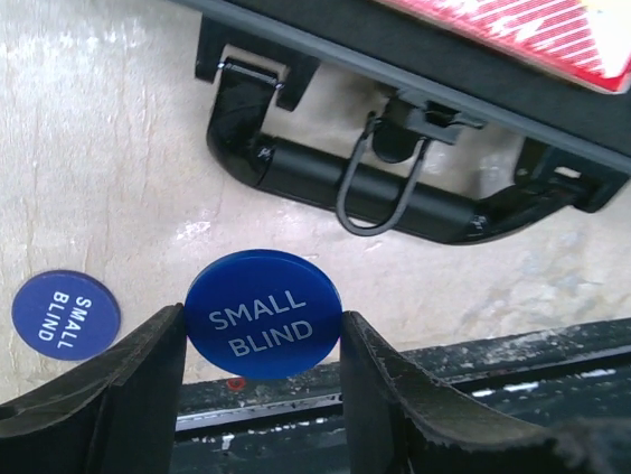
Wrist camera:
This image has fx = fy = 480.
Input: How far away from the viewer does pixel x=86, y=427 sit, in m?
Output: approximately 0.066 metres
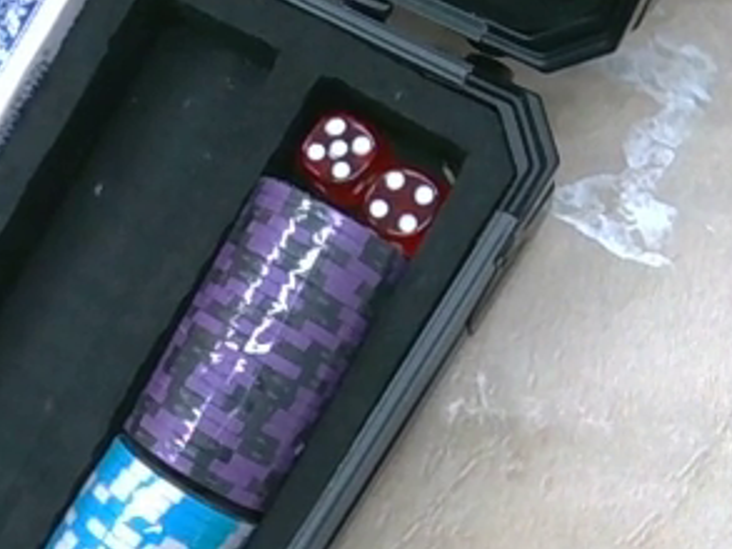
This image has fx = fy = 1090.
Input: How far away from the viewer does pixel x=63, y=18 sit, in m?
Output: approximately 0.269 metres
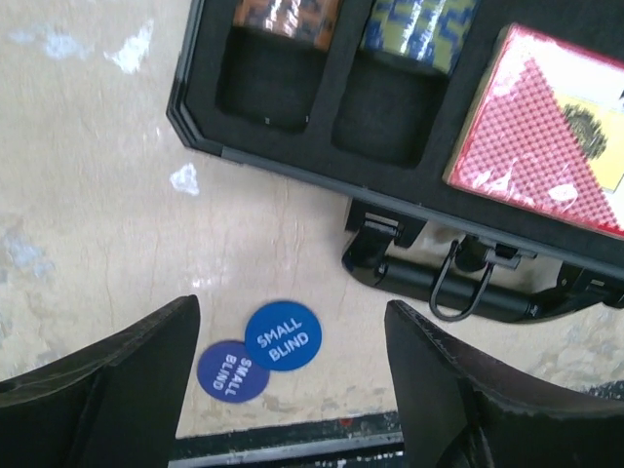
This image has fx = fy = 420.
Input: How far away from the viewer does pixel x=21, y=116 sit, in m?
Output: approximately 0.225 metres
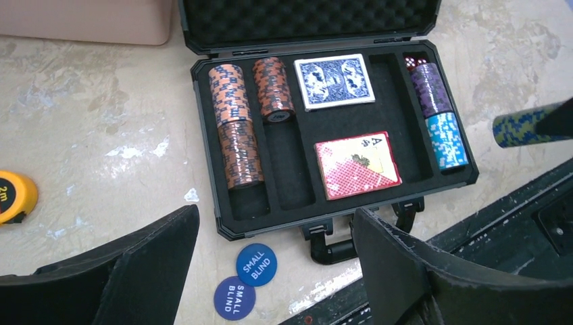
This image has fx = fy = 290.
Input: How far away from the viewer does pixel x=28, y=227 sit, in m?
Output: approximately 0.312 metres
